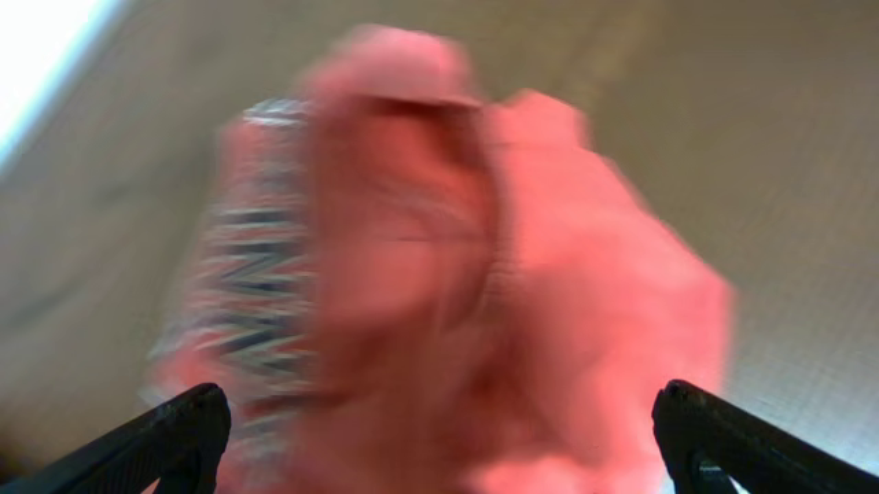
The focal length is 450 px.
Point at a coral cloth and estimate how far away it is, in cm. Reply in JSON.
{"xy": [449, 309], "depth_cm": 19.1}
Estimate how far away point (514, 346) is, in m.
0.180
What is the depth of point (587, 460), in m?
0.164
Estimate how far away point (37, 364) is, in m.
0.267
